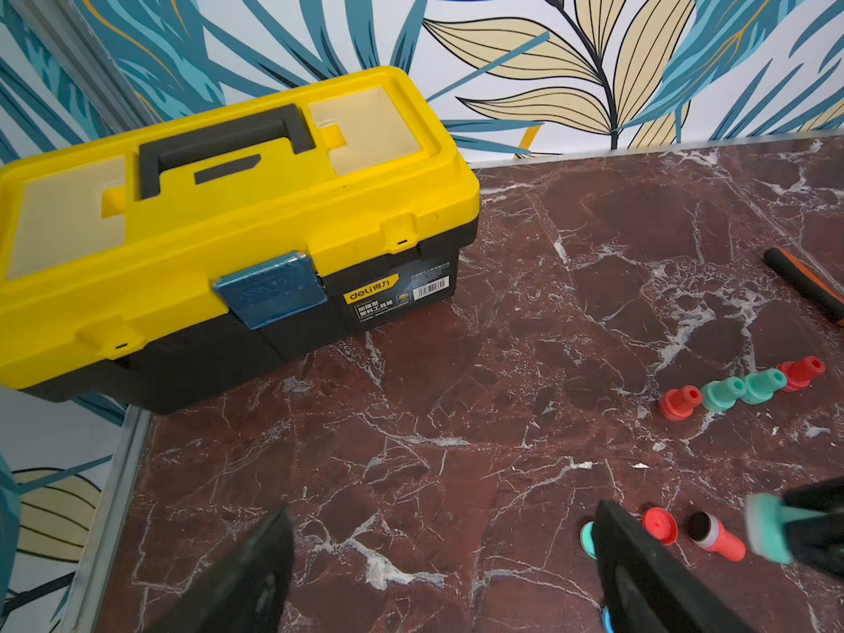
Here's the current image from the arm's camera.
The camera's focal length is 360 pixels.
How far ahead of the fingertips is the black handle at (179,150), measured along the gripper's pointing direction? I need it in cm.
24.3

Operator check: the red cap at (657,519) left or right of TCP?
right

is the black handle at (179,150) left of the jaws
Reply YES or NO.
YES

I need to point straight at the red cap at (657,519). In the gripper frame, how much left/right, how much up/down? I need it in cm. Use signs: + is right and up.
(18.6, -20.1)

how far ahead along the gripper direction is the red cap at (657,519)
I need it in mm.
138

